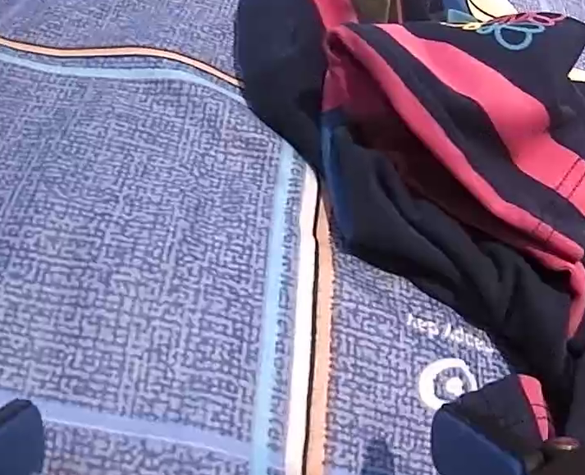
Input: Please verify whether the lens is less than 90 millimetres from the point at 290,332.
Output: no
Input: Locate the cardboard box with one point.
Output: not found
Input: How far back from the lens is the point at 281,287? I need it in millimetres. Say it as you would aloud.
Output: two hundred five millimetres
